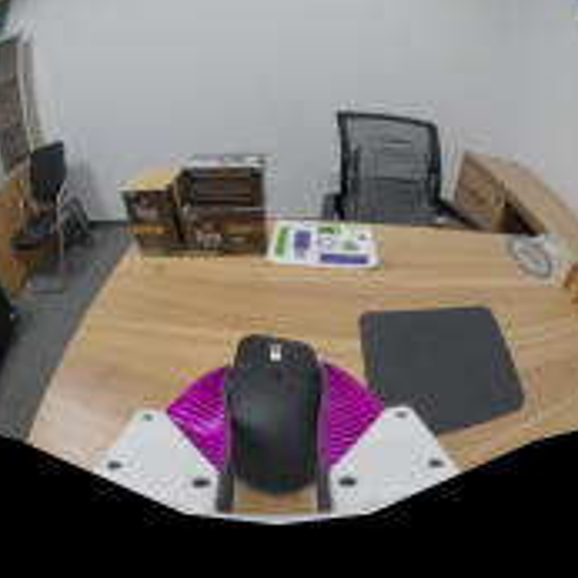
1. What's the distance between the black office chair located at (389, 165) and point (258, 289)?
69.7 cm.
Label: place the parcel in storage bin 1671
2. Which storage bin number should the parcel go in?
Bin 1671.
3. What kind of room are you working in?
An office.
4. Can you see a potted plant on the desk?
No, there isn't one.
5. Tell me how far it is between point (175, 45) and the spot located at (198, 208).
141.6 cm.
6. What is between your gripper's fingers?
A black computer mouse.
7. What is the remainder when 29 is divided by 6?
The remainder is 5, because 6 times 4 is 24 and 29 minus 24 is 5.
